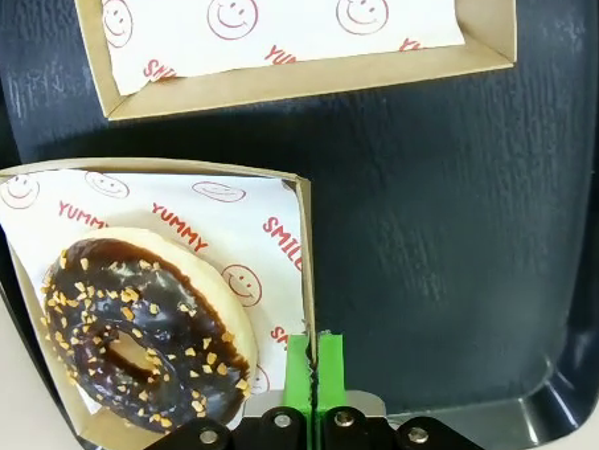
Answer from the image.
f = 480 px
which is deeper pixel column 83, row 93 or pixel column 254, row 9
Pixel column 83, row 93.
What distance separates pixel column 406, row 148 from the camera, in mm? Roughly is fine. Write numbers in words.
One hundred eighty-three millimetres.
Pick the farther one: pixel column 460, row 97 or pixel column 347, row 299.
Pixel column 347, row 299.
